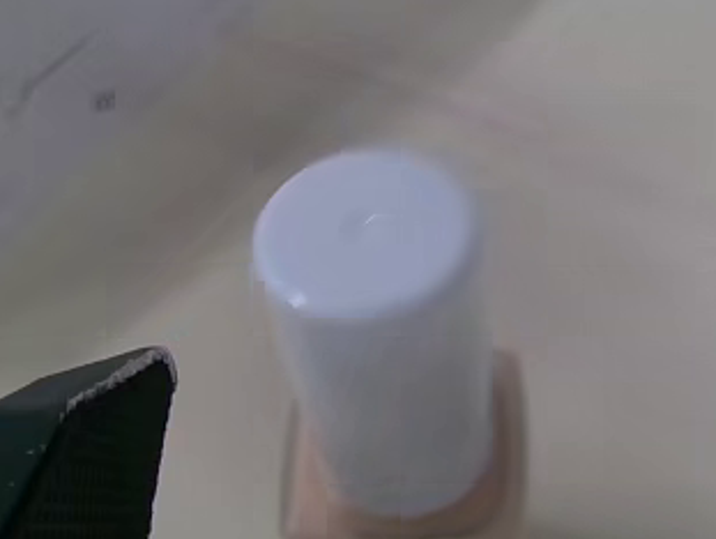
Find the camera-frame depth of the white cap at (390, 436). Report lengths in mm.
105mm
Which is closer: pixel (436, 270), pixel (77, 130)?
Pixel (436, 270)
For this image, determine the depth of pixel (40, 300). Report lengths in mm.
226mm
